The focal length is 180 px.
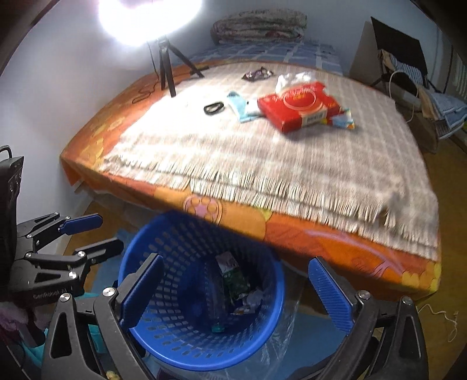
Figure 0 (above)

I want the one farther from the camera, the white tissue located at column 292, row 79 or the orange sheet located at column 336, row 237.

The white tissue

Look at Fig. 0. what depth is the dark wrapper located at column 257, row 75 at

38.9 centimetres

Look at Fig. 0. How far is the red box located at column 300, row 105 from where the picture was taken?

25.0 centimetres

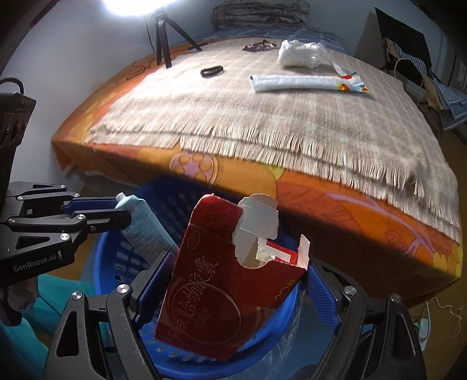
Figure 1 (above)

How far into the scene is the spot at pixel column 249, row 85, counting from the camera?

22.1 centimetres

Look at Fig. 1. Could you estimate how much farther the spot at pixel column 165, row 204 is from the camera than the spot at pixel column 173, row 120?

6.2 centimetres

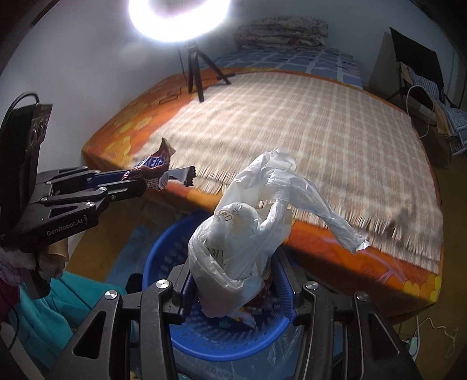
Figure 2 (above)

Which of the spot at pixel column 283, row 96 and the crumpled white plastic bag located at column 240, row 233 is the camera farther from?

The spot at pixel column 283, row 96

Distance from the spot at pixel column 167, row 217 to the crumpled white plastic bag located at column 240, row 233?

60.7 centimetres

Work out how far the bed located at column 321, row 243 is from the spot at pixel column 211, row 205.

15.9 centimetres

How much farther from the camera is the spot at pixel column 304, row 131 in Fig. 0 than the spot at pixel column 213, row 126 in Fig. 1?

7.4 centimetres

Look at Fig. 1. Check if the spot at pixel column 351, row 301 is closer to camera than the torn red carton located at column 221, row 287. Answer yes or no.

Yes

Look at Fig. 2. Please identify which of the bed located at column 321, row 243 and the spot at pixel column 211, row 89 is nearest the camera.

The bed located at column 321, row 243

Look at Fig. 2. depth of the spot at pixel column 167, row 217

64.6 centimetres

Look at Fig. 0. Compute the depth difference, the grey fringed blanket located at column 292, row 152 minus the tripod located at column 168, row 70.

-12.7 centimetres

